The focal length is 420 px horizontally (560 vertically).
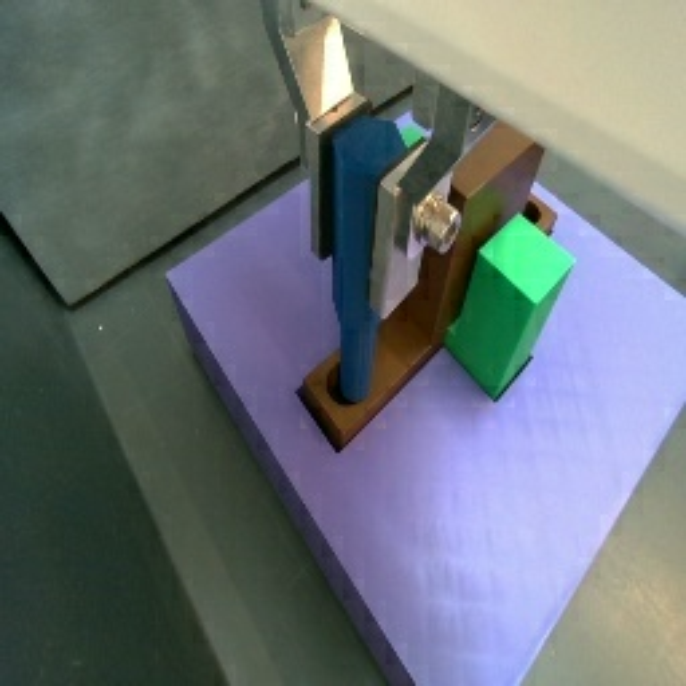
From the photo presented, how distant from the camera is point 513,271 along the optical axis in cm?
17.6

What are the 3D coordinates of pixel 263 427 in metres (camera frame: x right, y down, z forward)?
(-0.034, 0.030, 0.204)

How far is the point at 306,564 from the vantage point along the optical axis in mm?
226

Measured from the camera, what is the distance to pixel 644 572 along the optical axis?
226mm

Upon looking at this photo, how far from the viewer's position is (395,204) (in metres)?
0.111

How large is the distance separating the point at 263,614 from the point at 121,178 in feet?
0.822

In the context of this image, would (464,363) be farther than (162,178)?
No

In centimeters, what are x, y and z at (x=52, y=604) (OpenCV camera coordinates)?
(-9.6, 6.6, 14.0)

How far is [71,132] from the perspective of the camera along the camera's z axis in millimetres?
292

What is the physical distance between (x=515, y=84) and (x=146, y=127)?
318 millimetres

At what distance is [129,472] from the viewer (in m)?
0.245

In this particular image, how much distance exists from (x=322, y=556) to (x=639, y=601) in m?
0.169

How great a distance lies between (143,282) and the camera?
1.039 ft

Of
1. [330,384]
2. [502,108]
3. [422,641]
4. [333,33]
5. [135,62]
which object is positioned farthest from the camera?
[135,62]

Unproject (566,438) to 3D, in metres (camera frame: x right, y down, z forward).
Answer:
(0.112, 0.034, 0.202)

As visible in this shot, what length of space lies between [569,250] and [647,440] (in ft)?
0.325

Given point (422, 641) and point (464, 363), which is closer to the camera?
point (422, 641)

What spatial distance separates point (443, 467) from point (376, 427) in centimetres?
3.4

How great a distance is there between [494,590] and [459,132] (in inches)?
5.50

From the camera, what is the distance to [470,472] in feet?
0.636

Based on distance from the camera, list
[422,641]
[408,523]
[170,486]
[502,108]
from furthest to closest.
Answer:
[170,486] > [408,523] > [422,641] > [502,108]

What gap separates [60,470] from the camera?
189 millimetres

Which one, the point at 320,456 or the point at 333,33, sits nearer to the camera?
the point at 333,33
